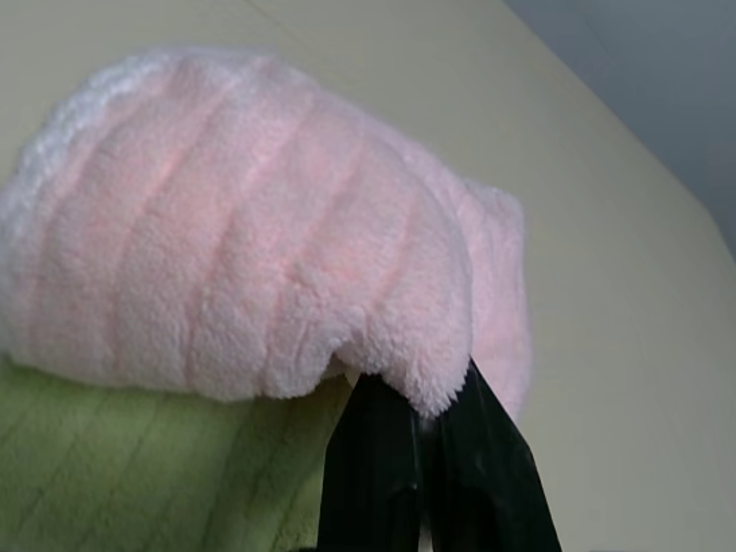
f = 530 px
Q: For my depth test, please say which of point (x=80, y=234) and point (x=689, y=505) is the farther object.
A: point (x=689, y=505)
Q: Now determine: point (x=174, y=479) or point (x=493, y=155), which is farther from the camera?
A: point (x=493, y=155)
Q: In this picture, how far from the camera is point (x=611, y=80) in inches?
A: 43.0 inches
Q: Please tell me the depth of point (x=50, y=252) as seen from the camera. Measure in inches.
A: 3.8 inches
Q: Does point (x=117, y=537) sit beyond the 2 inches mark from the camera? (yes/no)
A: yes
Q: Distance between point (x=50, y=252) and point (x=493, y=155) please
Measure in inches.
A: 18.4 inches
